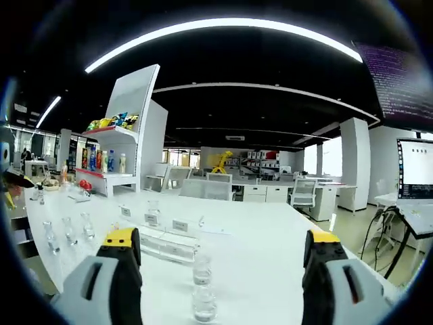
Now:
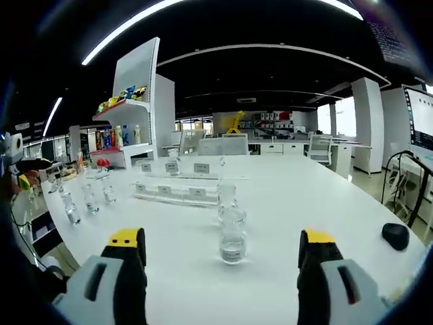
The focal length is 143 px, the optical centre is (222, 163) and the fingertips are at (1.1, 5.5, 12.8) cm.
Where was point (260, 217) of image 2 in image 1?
[233, 279]
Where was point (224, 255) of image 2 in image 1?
[196, 317]
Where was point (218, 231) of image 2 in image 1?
[191, 292]
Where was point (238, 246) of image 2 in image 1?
[208, 313]
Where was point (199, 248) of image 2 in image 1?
[173, 305]
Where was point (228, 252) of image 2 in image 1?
[199, 316]
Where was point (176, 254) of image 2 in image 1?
[152, 308]
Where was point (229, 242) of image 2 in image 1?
[200, 308]
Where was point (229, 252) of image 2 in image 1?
[199, 317]
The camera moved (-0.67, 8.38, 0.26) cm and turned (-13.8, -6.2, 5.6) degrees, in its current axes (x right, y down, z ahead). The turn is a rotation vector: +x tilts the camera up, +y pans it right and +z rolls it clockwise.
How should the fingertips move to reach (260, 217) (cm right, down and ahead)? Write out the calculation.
Match in image 1: (233, 279)
Lens distortion: too large to triangulate
Estimated depth ~ 32.3 cm
Right of the camera ~ 9.2 cm
Down from the camera ~ 13.1 cm
From the fingertips = (right, down, depth) - fingertips = (9.2, 13.1, 32.3) - (1.1, 5.5, 12.8) = (8.1, 7.6, 19.5) cm
Between the fingers? no
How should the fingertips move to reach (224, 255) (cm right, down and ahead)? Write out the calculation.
Match in image 1: (196, 317)
Lens distortion: too large to triangulate
Estimated depth ~ 18.9 cm
Right of the camera ~ 0.4 cm
Down from the camera ~ 14.3 cm
From the fingertips = (right, down, depth) - fingertips = (0.4, 14.3, 18.9) - (1.1, 5.5, 12.8) = (-0.7, 8.8, 6.1) cm
Between the fingers? no
